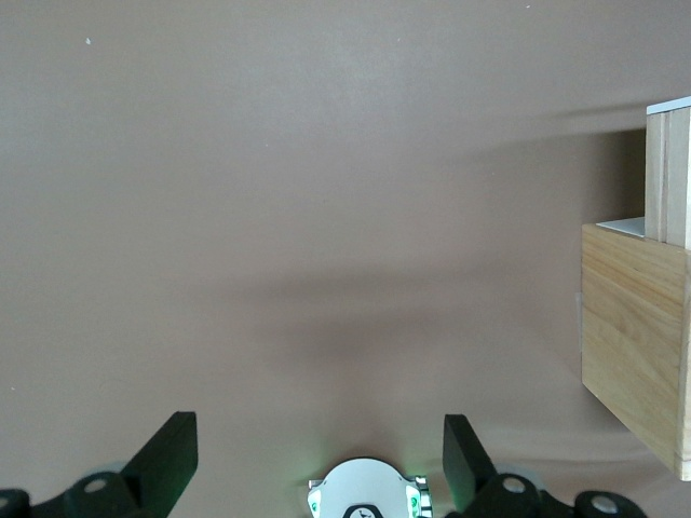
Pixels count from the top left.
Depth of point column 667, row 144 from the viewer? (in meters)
About 0.426 meters

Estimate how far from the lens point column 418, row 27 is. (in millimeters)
About 533 millimeters

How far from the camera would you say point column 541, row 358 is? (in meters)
About 0.644 meters

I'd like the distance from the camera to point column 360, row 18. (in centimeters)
About 53.2 centimeters

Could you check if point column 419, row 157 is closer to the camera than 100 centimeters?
Yes

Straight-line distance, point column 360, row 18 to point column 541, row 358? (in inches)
About 21.8 inches

